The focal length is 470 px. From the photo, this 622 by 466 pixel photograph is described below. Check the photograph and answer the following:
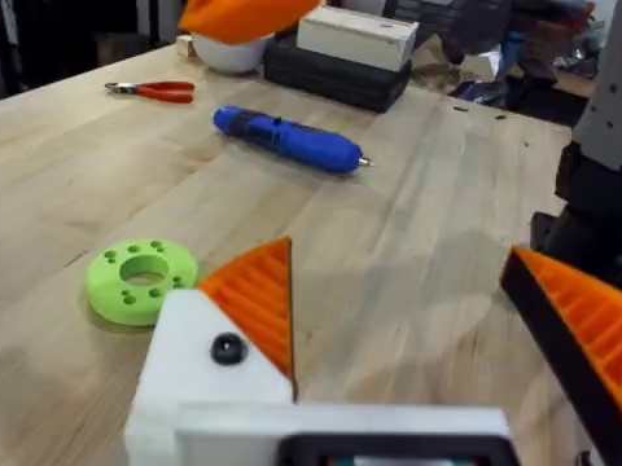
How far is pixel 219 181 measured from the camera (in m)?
0.54

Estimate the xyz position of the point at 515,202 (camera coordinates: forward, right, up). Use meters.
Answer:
(0.615, 0.259, 0.039)

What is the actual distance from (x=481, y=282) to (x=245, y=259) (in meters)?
0.35

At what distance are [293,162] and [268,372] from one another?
499mm

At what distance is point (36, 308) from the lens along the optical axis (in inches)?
13.78

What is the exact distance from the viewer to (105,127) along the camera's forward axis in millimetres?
609

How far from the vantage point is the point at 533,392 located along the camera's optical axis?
368 millimetres

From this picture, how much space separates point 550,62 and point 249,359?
6.224 ft

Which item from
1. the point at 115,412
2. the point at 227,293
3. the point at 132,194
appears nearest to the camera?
the point at 227,293

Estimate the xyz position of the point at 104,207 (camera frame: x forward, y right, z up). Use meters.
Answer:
(0.468, -0.209, 0.026)

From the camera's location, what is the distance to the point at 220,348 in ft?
0.42

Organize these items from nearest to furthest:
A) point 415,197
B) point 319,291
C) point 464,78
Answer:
point 319,291 < point 415,197 < point 464,78

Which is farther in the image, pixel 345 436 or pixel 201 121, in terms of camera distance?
pixel 201 121

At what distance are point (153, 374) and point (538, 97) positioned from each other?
181.1cm

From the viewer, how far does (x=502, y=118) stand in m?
0.88

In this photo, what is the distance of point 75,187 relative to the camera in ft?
1.61

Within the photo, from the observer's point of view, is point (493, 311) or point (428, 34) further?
point (428, 34)

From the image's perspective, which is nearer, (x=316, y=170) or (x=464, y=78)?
(x=316, y=170)

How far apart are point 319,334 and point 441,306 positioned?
123 millimetres

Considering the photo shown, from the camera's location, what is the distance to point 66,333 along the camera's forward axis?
1.105 ft

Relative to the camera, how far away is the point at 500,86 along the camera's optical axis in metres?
1.55

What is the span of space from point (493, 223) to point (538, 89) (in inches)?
51.63

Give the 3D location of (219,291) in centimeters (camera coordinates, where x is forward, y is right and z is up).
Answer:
(15.8, -3.1, -2.0)
